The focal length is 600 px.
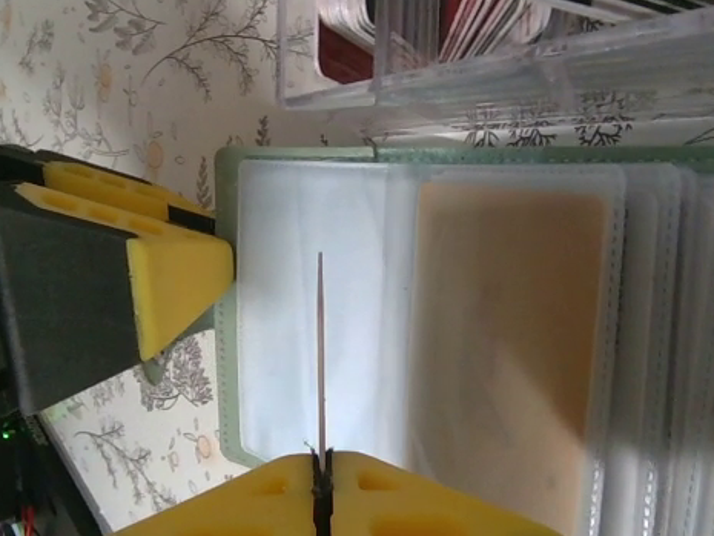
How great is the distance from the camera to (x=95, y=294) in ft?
0.486

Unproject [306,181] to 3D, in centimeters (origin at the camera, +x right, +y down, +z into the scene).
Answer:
(-1.4, -2.4, 16.8)

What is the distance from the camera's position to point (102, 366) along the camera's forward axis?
6.10 inches

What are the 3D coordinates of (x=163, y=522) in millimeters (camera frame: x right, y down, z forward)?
(-22, 29, 68)

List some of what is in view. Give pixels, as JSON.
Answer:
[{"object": "thin stiff credit card", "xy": [320, 346]}]

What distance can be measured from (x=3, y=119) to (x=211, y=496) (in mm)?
376

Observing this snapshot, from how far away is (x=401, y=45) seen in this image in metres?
0.100

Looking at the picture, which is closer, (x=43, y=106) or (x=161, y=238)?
(x=161, y=238)

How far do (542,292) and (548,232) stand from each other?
0.037 feet

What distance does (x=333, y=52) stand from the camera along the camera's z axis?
0.106m

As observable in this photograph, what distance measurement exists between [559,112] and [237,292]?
108 mm

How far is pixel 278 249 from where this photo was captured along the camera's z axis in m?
0.176

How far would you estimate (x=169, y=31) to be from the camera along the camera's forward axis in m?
0.232

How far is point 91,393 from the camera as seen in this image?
12.14 inches

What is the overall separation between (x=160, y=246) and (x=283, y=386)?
0.058m

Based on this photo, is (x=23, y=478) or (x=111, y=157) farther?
(x=23, y=478)

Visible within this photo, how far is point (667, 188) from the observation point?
0.328 ft

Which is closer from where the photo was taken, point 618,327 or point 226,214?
point 618,327
